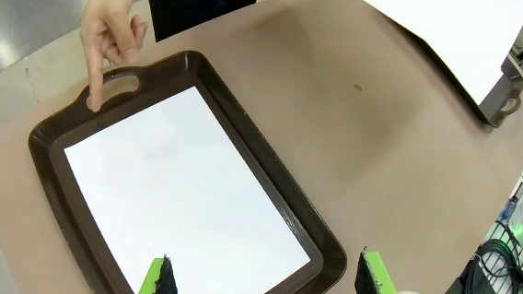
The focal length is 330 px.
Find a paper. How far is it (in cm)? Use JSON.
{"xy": [168, 188], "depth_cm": 42.1}
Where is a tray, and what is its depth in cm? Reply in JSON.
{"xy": [187, 69], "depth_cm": 48.6}
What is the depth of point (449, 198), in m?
0.50
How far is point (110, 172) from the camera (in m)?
0.41
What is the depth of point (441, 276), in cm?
44.9
